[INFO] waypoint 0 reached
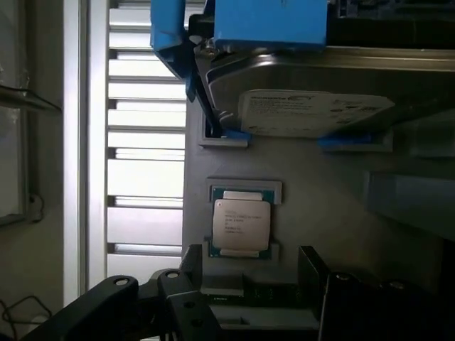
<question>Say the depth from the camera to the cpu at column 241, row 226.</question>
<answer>20.7 cm</answer>
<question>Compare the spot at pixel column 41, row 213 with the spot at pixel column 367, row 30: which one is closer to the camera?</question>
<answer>the spot at pixel column 367, row 30</answer>
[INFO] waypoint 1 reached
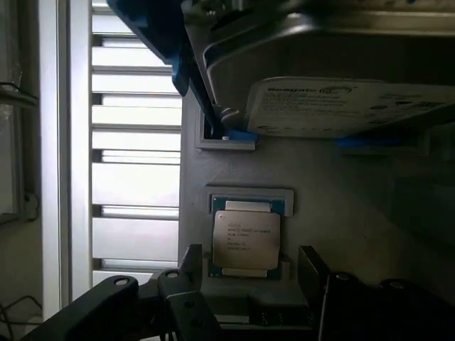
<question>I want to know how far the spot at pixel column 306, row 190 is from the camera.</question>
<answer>18.7 cm</answer>
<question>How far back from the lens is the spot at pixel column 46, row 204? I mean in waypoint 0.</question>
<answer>106.6 cm</answer>
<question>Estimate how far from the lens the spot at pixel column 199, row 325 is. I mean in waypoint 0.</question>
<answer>7.3 cm</answer>
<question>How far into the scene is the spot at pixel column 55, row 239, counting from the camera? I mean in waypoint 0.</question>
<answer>107.3 cm</answer>
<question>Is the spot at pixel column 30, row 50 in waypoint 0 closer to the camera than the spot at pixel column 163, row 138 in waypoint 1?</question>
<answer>no</answer>
